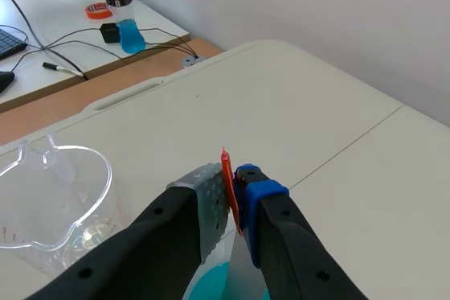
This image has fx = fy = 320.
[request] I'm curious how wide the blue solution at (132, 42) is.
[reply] 58 mm
